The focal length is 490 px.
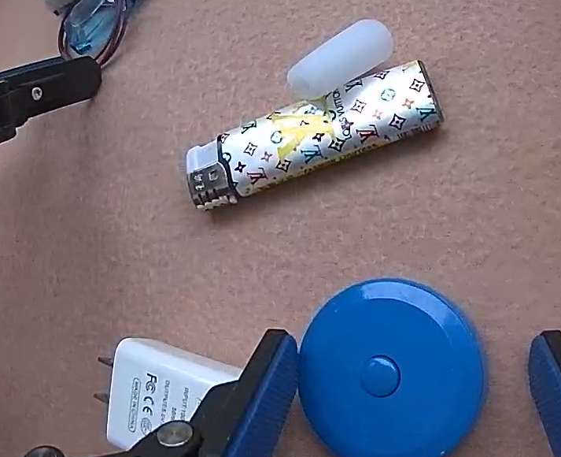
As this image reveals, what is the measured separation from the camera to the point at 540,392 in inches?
4.07

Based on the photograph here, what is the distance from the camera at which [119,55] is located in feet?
0.73

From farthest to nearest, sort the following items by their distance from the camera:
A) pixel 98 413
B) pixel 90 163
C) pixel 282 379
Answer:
pixel 90 163 → pixel 98 413 → pixel 282 379

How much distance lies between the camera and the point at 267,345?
0.12m

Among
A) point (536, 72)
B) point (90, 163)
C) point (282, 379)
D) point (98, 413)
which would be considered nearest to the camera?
point (282, 379)

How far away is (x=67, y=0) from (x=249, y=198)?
0.17 m

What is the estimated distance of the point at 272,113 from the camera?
0.573 feet

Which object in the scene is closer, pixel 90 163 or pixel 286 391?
pixel 286 391

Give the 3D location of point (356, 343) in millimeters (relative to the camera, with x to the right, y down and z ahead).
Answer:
(20, 31, 127)

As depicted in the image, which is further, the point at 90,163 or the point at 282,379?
the point at 90,163

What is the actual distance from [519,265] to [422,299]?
1.28 inches

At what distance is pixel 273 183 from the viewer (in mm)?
159

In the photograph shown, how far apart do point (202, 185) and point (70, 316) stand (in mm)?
91

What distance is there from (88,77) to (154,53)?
1.32 inches

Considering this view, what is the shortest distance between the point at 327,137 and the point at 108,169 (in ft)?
0.35

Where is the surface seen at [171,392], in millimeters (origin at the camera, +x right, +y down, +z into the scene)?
(-35, 49, 141)

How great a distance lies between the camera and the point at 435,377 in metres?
0.12

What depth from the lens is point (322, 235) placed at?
0.15 m

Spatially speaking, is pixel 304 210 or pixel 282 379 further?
pixel 304 210

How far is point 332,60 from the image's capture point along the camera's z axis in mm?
147

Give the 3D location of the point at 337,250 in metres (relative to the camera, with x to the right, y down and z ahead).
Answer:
(0.018, 0.007, 0.152)

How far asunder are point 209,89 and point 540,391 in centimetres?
16.0

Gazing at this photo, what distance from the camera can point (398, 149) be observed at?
0.495ft
